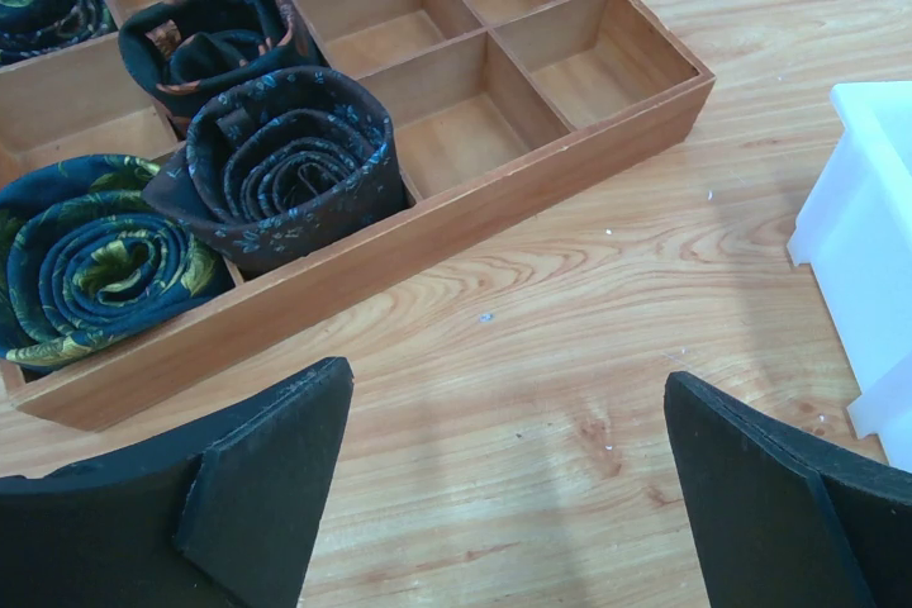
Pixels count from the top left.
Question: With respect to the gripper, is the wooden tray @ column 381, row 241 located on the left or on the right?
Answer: left

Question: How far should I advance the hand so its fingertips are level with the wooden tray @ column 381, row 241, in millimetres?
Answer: 96

